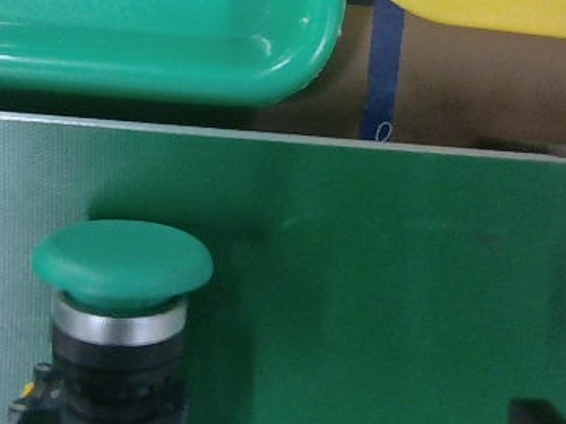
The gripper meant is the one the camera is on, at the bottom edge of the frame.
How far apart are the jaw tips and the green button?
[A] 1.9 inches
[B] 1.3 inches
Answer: A
